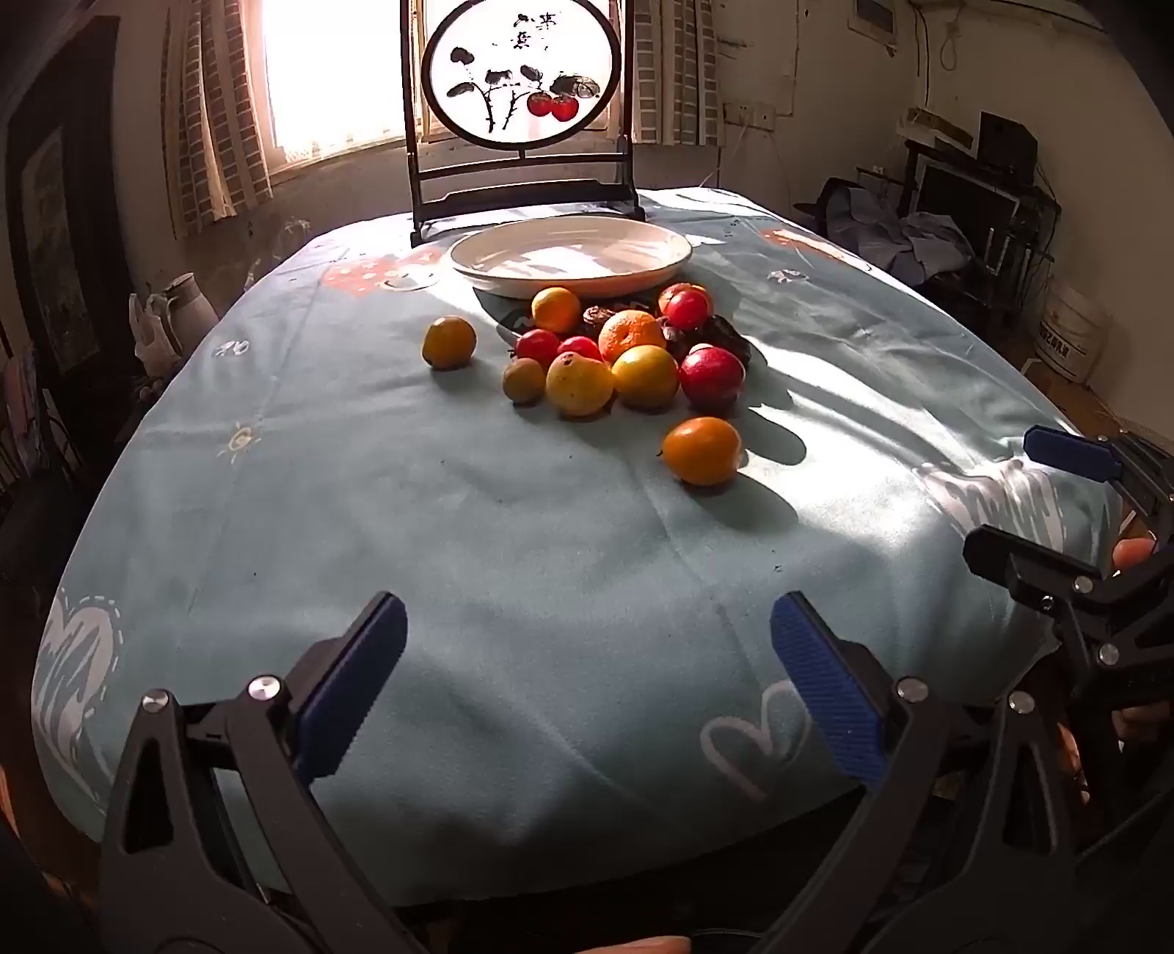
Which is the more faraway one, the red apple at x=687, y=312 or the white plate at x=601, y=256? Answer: The white plate
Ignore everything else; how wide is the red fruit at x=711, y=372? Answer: Roughly 3.9 centimetres
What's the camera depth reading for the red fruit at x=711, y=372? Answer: Roughly 25.0 centimetres
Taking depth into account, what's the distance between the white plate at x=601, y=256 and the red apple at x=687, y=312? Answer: Roughly 22.4 centimetres
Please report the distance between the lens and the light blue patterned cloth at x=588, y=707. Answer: Roughly 13.3 centimetres
